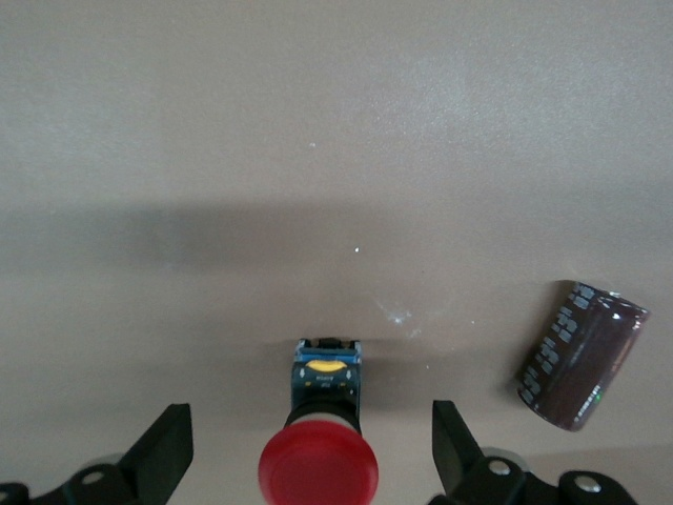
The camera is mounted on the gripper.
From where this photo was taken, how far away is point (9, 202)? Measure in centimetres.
18.5 cm.
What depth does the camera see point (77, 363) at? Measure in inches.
7.9 in.
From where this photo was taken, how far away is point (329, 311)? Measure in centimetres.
19.3 cm.
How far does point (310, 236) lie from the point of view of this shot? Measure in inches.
7.3 in.
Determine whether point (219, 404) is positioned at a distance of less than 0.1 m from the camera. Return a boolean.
False
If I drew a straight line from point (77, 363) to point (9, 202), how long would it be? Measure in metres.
0.082 m.
